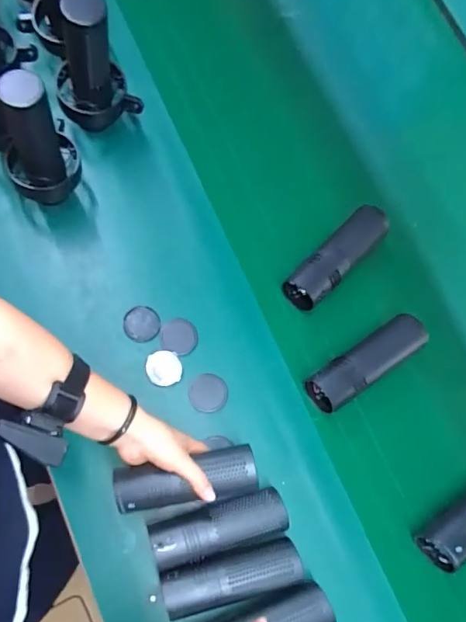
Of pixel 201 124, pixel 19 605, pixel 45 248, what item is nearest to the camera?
pixel 19 605

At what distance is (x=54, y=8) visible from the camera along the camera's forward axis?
68.3 cm

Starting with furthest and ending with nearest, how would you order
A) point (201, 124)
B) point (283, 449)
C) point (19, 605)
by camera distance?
1. point (201, 124)
2. point (283, 449)
3. point (19, 605)

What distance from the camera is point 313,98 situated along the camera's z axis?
40.59 inches

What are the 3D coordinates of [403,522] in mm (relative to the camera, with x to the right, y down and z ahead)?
(229, 294, 619)

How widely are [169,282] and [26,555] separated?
15.57 inches

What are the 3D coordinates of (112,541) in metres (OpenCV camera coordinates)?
(-0.154, 0.294, 0.518)

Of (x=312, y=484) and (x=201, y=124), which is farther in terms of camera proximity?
(x=201, y=124)

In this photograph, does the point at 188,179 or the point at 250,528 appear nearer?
the point at 250,528

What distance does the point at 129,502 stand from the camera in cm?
47.3

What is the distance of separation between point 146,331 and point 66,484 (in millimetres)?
230

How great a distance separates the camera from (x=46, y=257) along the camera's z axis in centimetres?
65.0

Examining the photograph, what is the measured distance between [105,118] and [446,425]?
0.637 meters

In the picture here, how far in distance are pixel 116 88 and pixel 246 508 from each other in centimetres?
60.4

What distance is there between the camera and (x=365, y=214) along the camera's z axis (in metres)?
0.692

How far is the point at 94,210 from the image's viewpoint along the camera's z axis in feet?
2.292

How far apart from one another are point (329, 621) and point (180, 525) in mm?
202

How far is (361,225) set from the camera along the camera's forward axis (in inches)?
26.81

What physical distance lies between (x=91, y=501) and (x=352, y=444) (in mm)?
360

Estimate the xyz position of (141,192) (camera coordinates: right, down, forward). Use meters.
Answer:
(-0.144, -0.168, 0.706)

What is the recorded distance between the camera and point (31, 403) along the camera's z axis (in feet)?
1.283

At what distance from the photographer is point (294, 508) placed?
0.566 m

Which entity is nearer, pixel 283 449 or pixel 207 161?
pixel 283 449
